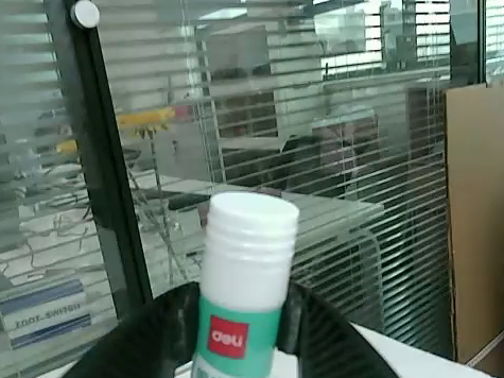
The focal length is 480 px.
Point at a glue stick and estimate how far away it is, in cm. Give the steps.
Pixel: (252, 226)
Edge pixels: (198, 332), (275, 342)
Apparent span = sqrt((275 - 198)^2 + (342 - 332)^2) = 78 px
Actual span: about 2.1 cm
Distance = focal length * actual span / apparent span = 480 * 2.1 / 78 = 12.9 cm
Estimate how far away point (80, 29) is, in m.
0.65
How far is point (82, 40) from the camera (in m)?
0.66
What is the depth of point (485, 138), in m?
1.28
